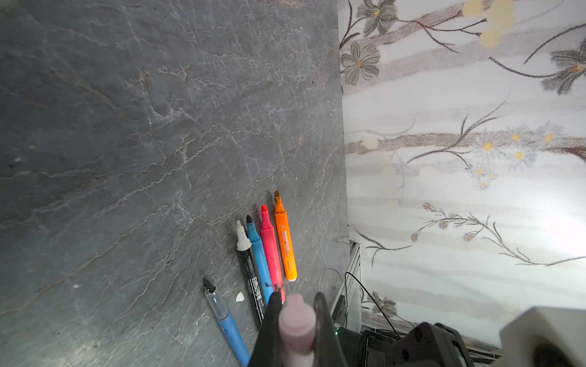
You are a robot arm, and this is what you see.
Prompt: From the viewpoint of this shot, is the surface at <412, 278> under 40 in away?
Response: yes

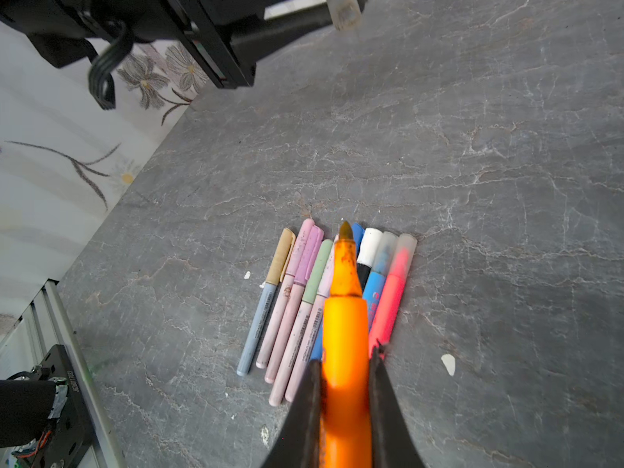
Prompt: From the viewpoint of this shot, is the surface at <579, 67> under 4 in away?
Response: no

